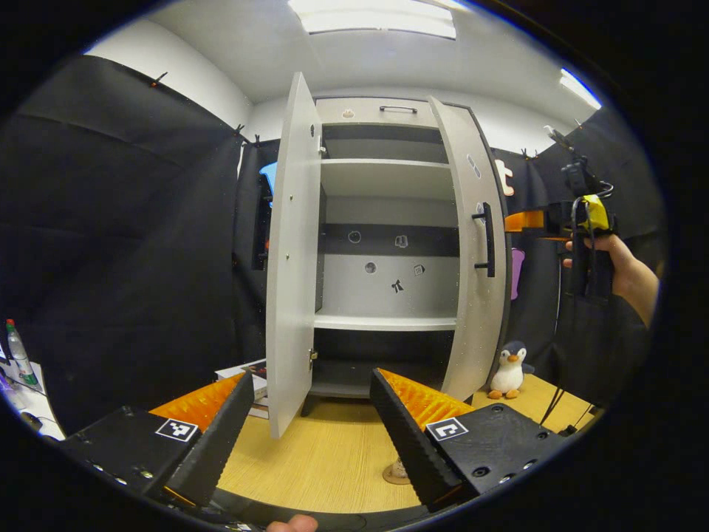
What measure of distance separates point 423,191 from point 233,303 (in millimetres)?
990

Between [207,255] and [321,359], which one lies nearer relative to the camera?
[321,359]

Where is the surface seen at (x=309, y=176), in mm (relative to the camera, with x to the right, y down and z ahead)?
(-81, -198, 426)

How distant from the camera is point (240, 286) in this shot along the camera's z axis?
102.9cm

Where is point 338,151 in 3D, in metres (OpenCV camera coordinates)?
(-0.037, -0.437, 0.707)

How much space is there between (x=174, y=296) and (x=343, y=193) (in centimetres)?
75.2

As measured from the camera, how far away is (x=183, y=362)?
0.69 m

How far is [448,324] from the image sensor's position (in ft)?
1.67

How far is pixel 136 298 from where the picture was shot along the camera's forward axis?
51.9 cm

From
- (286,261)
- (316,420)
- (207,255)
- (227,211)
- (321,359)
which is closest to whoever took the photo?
(286,261)

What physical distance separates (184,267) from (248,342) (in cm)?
53.7

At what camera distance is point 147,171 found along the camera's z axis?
20.23 inches

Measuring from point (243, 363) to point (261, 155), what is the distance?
125.9 cm

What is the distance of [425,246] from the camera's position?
0.78 metres

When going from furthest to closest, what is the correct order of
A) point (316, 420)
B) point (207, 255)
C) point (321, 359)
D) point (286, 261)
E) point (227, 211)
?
point (227, 211)
point (207, 255)
point (321, 359)
point (316, 420)
point (286, 261)

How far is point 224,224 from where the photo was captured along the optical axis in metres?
0.94

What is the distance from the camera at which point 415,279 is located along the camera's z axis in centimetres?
78.0

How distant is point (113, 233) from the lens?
0.43m

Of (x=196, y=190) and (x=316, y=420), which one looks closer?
(x=316, y=420)

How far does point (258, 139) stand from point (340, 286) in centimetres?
105.0

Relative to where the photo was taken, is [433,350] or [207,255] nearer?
[433,350]

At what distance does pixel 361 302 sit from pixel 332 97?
0.76 m

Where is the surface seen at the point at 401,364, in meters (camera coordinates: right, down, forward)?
(0.165, 0.359, 0.701)
